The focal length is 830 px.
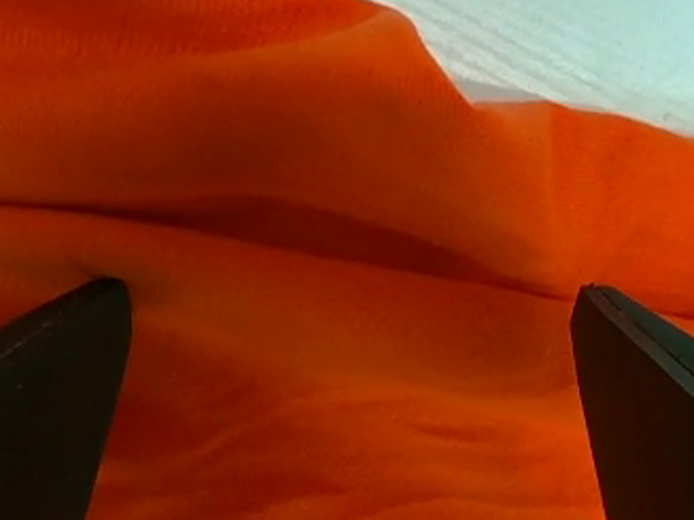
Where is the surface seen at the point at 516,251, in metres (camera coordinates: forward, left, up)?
(0.165, -0.034, 0.002)

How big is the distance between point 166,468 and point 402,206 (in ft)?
0.219

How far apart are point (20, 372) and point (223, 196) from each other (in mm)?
49

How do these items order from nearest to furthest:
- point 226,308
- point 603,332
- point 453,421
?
point 603,332 → point 226,308 → point 453,421

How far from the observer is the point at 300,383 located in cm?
15.9

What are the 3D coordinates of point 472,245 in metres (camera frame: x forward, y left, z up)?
(0.162, -0.025, 0.003)

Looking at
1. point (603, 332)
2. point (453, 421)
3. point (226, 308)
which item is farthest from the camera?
point (453, 421)

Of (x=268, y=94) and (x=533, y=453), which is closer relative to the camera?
(x=268, y=94)

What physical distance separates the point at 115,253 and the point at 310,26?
5.2cm

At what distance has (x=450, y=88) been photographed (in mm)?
149

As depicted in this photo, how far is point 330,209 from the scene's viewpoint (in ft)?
0.499

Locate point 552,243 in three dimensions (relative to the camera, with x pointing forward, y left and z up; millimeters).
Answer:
(168, -42, 4)

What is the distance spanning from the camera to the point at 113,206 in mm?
143

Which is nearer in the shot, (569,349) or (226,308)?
(226,308)

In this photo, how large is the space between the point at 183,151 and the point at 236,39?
0.021 metres

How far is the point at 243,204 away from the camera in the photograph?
0.491 ft

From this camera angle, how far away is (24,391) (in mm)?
111

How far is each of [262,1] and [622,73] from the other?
0.270 ft

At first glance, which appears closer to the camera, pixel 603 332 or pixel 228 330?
pixel 603 332

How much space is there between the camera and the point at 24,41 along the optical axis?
13.0cm

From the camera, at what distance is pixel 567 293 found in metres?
0.174

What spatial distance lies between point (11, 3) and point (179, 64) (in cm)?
2.7

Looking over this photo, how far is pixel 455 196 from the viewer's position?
0.154 metres
